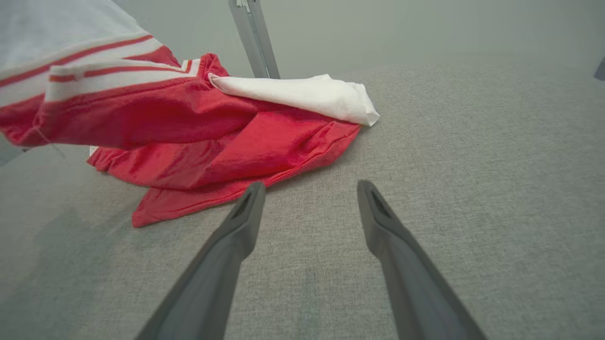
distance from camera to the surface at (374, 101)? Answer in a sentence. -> In this image, the depth of the surface at (374, 101) is roughly 11.0 in.
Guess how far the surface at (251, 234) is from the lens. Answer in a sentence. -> The depth of the surface at (251, 234) is 3.4 in.
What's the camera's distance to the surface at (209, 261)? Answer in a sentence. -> The range from the camera to the surface at (209, 261) is 2.7 in.
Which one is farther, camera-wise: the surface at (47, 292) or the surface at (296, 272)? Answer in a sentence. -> Measured from the camera, the farther of the surface at (47, 292) and the surface at (296, 272) is the surface at (47, 292).
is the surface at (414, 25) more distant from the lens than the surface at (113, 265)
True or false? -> true
